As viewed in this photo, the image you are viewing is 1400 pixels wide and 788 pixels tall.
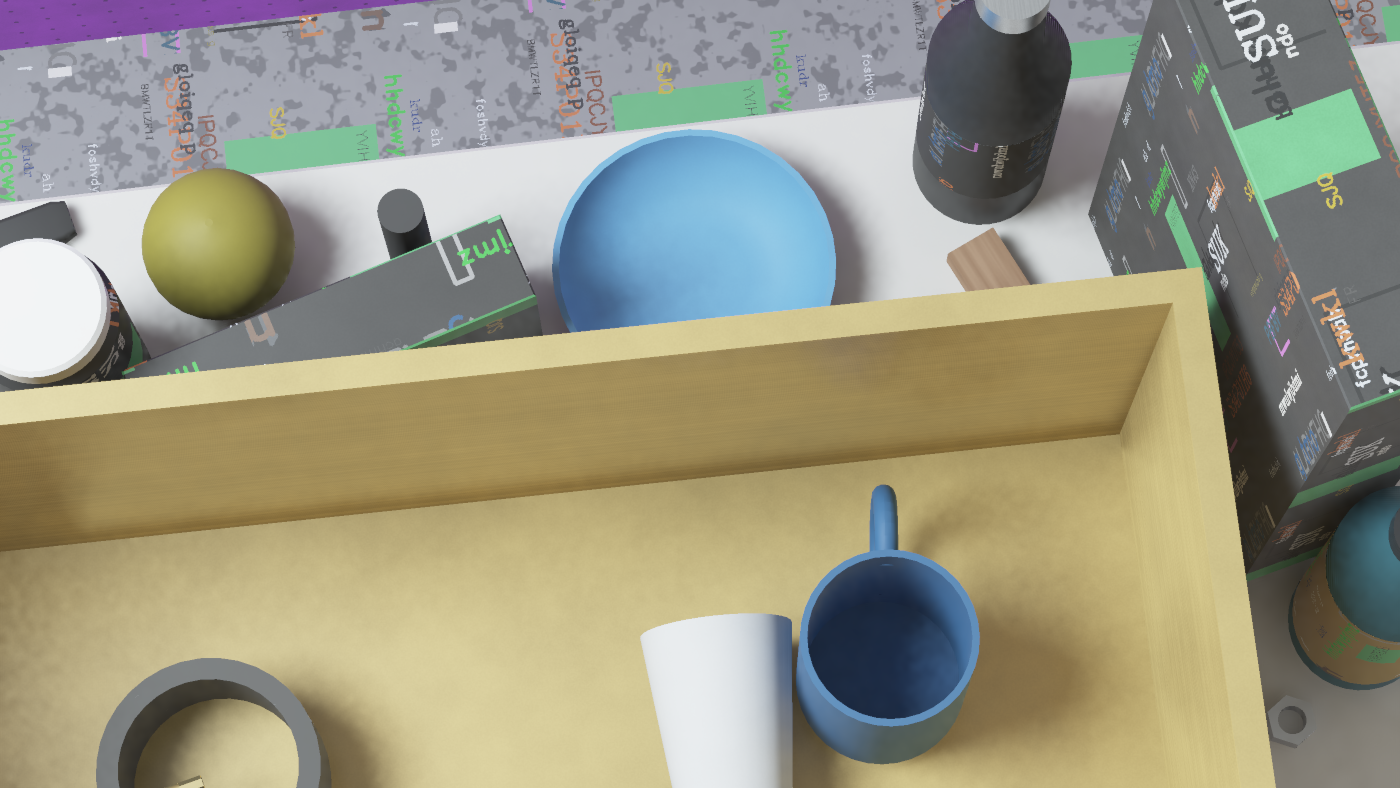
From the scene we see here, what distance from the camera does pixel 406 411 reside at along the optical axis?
1589 mm

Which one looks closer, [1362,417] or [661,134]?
[1362,417]

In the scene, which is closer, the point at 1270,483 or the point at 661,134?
the point at 1270,483

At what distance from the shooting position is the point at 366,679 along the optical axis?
5.698ft

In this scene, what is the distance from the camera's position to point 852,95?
2520 mm

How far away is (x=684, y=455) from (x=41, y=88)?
3.067 ft

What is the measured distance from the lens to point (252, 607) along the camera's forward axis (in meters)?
1.75

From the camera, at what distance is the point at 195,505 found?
1.71 m

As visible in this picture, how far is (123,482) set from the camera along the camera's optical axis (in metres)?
1.65

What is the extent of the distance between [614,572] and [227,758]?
18.6 cm

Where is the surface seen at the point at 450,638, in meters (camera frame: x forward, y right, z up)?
(1.741, -0.108, -0.106)

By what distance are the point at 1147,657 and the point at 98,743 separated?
455 millimetres

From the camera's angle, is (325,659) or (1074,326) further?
(325,659)

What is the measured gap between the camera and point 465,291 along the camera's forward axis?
66.33 inches

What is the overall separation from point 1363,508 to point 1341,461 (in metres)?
0.08

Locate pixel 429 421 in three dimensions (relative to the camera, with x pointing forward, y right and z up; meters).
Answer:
(1.608, -0.109, -0.011)

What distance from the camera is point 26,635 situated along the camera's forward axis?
1.74 meters
